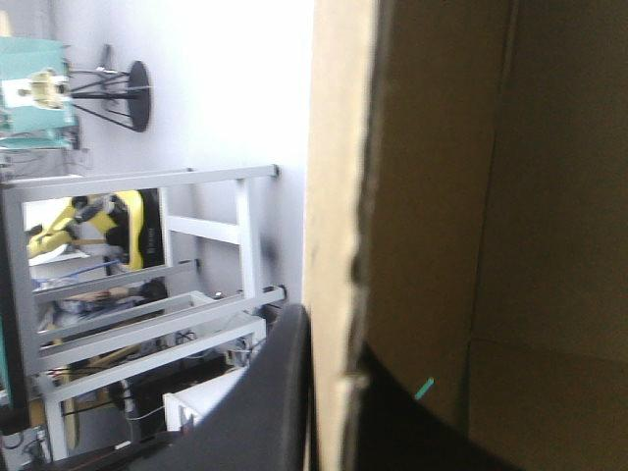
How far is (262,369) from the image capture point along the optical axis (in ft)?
0.28

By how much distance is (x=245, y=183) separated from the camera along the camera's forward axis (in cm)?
179.9

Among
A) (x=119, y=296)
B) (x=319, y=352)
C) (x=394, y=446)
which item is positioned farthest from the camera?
(x=119, y=296)

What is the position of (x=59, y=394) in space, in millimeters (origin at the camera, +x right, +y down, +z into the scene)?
(-869, 640, 1706)

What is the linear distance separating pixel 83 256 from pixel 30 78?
3.908ft

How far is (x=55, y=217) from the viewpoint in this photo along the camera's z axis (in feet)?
10.59

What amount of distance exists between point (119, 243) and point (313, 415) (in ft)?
11.78

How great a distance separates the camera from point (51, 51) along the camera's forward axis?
2980 millimetres

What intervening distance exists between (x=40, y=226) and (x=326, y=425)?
3583mm

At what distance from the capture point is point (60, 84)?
9.962ft

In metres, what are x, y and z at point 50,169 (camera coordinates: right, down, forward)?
(-2.371, -0.386, 4.489)

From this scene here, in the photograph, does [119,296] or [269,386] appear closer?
[269,386]

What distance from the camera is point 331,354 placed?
89 mm

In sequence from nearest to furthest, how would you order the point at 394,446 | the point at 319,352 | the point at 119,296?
the point at 394,446 < the point at 319,352 < the point at 119,296

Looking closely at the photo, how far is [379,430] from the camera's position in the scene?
0.07m

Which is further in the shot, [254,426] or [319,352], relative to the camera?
[319,352]

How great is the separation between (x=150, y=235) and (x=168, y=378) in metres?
1.26

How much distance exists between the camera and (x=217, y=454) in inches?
2.40

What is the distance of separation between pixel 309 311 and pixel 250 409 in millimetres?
36

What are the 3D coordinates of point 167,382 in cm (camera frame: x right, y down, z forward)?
(-62.8, 75.7, 216.1)

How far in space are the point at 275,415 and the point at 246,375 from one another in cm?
1.4

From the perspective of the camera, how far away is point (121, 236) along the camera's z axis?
11.200 ft
